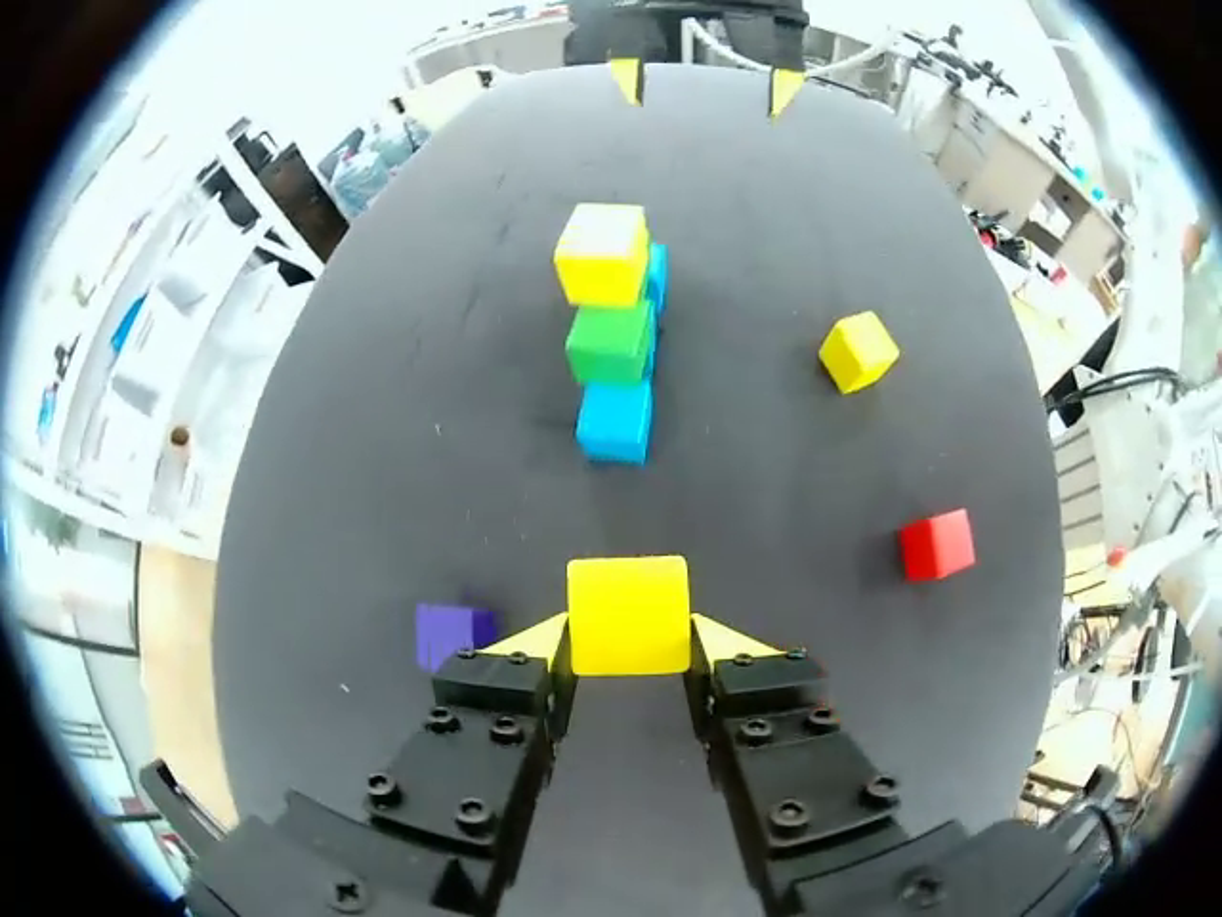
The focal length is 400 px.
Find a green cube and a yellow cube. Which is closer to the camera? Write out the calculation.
Green cube: pixel (608, 342), depth ≈ 15.7 cm
Yellow cube: pixel (631, 606), depth ≈ 10.4 cm
Comparison: 10.4 < 15.7
Answer: yellow cube
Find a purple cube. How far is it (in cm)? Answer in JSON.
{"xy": [447, 629], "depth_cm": 15.5}
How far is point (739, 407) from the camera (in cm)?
20.9
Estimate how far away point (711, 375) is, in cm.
21.6
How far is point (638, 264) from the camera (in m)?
0.148
